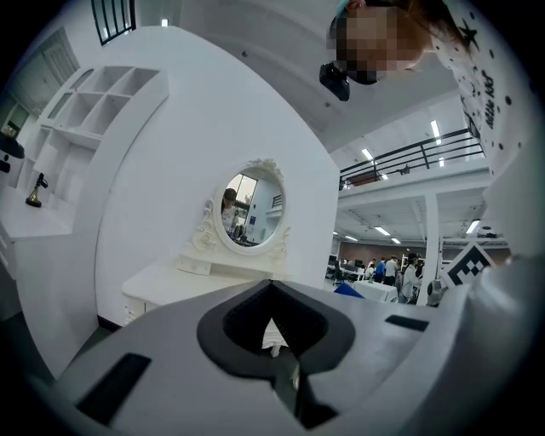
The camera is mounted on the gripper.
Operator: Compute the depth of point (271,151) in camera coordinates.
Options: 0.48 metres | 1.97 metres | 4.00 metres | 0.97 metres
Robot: 0.97 metres
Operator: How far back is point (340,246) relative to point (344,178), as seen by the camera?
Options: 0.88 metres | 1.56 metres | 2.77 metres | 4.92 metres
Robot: 2.77 metres
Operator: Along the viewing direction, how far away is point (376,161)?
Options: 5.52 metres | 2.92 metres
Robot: 2.92 metres
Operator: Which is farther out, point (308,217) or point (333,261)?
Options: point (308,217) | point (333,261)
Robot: point (333,261)
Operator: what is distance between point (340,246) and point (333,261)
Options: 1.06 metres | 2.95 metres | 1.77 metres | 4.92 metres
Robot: 1.06 metres
